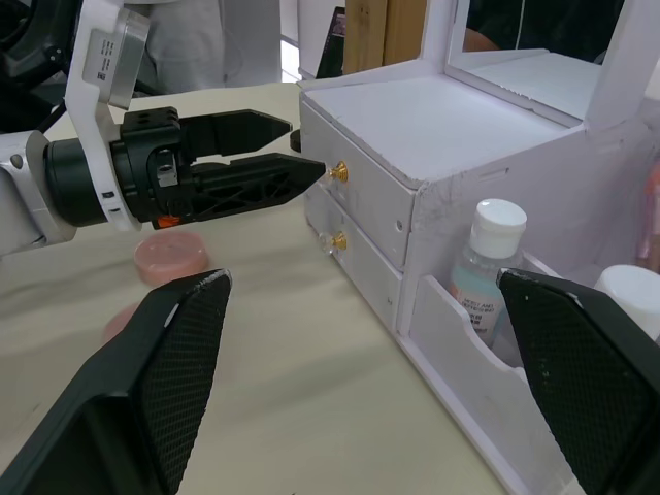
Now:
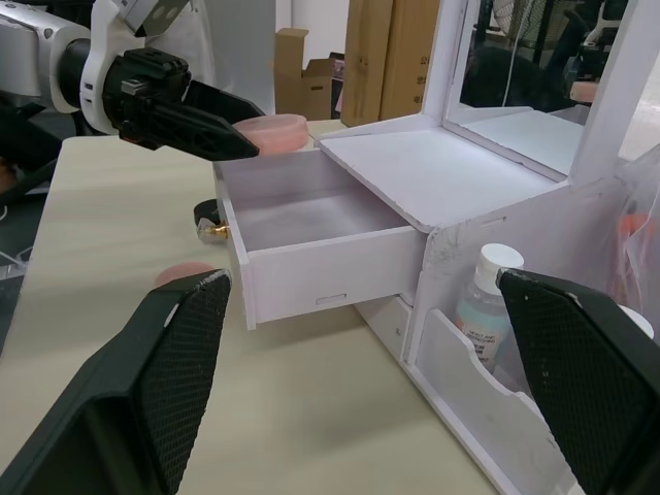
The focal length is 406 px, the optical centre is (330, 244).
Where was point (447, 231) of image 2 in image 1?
[438, 186]
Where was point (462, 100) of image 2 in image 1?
[467, 43]
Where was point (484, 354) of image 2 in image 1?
[481, 324]
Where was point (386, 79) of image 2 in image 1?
[388, 29]
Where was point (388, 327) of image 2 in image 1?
[379, 296]
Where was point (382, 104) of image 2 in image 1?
[384, 56]
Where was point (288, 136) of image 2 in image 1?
moved
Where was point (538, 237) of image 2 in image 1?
[548, 192]
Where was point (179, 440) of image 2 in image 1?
on the gripper
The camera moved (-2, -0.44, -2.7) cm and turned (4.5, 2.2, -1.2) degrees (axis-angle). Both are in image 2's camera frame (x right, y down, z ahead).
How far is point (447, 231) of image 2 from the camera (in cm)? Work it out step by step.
In image 1: (438, 186)
Lens distortion: small
Without the rotation = (438, 186) rotated by (-4.5, -2.2, 1.2) degrees = (422, 221)
Disparity in x = 422 - 447 = -25 px
Pixels from centre = 422 - 330 = 92 px
Depth = (focal length * move right - pixels from centre * move ahead) / disparity = (406 * (-2) - 92 * (-2.7)) / (-25) = (-812 - (-248.4)) / (-25) = -563.6 / (-25) = 22.5 cm
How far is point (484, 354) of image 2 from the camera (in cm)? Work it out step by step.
In image 1: (481, 324)
Lens distortion: small
Without the rotation = (481, 324) rotated by (-4.5, -2.2, 1.2) degrees = (464, 359)
Disparity in x = 464 - 484 = -20 px
Pixels from centre = 464 - 330 = 134 px
Depth = (focal length * move right - pixels from centre * move ahead) / disparity = (406 * (-2) - 134 * (-2.7)) / (-20) = (-812 - (-361.8)) / (-20) = -450.2 / (-20) = 22.5 cm
